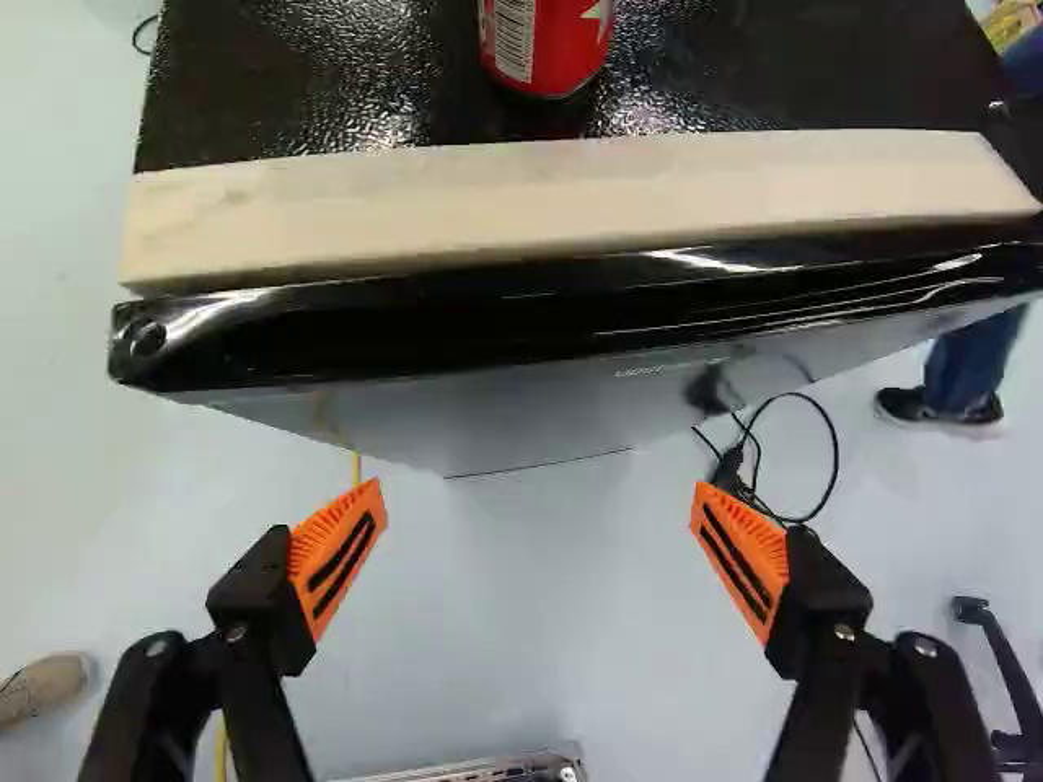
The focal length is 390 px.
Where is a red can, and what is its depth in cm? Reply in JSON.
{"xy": [546, 36], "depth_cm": 14.9}
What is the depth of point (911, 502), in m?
1.010
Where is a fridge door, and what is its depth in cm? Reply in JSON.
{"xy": [571, 318], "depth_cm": 17.1}
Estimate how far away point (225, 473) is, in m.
0.859
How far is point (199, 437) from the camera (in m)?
0.870
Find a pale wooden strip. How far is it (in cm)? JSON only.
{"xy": [538, 199], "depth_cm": 16.4}
